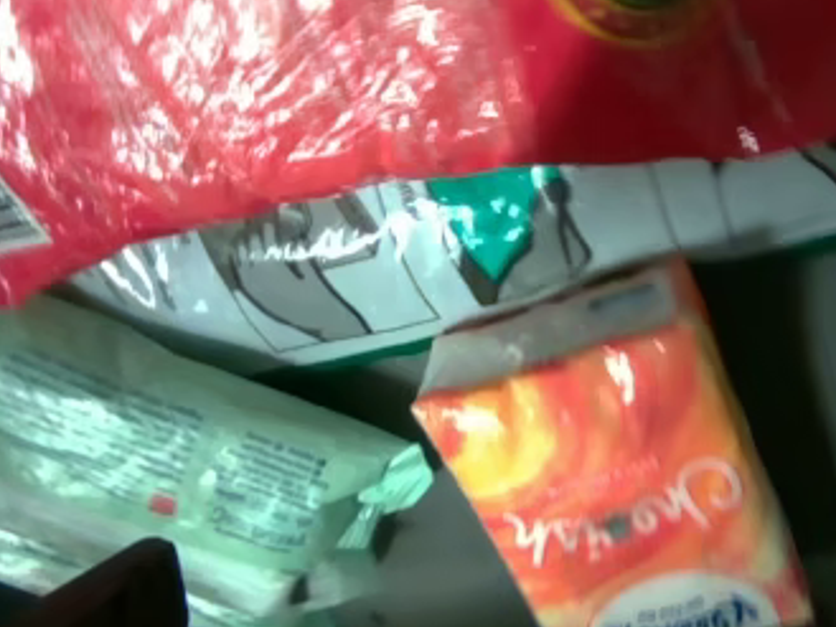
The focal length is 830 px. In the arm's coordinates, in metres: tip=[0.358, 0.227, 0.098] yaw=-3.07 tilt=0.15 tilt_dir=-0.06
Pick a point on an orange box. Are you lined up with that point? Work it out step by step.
Orange box: at (580, 412)
Spot straight below the gripper: (538, 389)
Error right in the image ~ 0.008 m
Error up in the image ~ -0.004 m
Image right, in the arm's axes = (cos(yaw), sin(yaw)) = (cos(-3.07), sin(-3.07)) = (-0.997, -0.072)
Image up, in the arm's axes = (-sin(yaw), cos(yaw)) = (0.072, -0.997)
Move = error right * image right + error up * image up = 0.008 * (-0.997, -0.072) + (-0.004) * (0.072, -0.997) = (-0.008, 0.003) m
Goal = tip + move = (0.358, 0.227) + (-0.008, 0.003) = (0.350, 0.230) m
Length of the move = sqrt((-0.008)**2 + 0.003**2) = 0.009 m
Lined up (within 0.02 m)? 0.009 < 0.02, so yes
